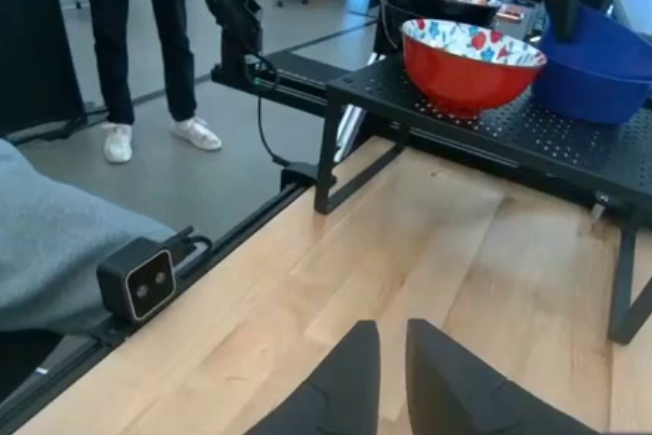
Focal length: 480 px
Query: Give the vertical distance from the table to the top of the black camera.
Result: 0.054 metres
